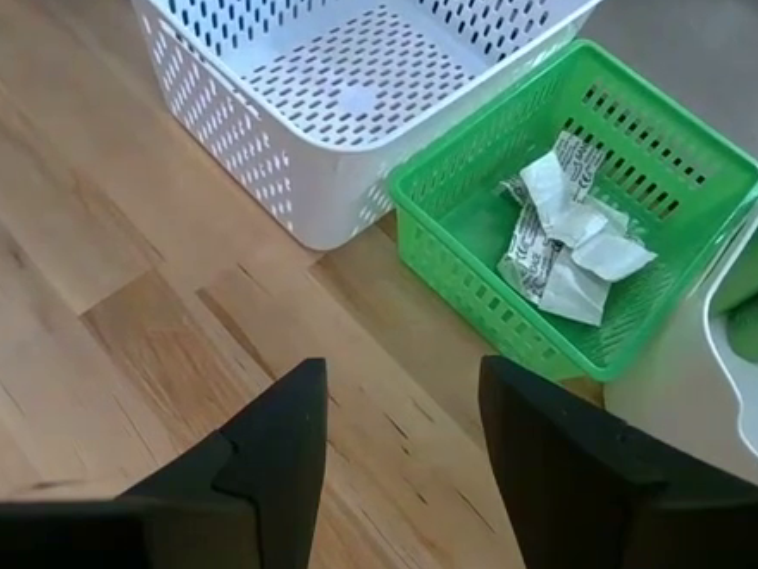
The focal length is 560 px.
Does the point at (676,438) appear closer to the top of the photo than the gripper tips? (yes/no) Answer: no
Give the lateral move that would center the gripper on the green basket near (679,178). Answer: right: 15.4 centimetres
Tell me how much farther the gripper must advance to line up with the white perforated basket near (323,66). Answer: 24.9 centimetres
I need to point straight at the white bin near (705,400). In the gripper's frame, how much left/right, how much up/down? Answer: right: 11.1 centimetres / down: 5.2 centimetres
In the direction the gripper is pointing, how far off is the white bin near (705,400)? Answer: 7.1 centimetres
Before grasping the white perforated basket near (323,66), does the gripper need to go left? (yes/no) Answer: yes
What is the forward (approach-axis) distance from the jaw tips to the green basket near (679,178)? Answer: 18.9 centimetres
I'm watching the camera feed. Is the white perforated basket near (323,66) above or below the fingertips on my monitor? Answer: above
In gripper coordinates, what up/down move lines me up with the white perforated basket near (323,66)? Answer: up: 5.9 centimetres
